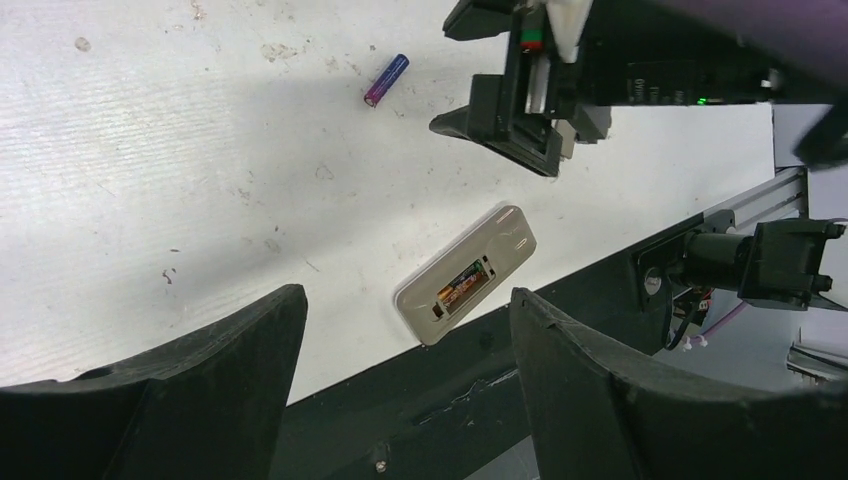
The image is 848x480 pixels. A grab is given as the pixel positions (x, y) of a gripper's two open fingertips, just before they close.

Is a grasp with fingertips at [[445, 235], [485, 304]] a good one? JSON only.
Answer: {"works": true}

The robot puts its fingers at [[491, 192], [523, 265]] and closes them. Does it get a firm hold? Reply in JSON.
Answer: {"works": false, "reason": "off_balance"}

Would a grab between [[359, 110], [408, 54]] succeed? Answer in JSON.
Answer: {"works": true}

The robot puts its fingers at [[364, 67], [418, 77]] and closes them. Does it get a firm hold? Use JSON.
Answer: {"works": false, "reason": "slips"}

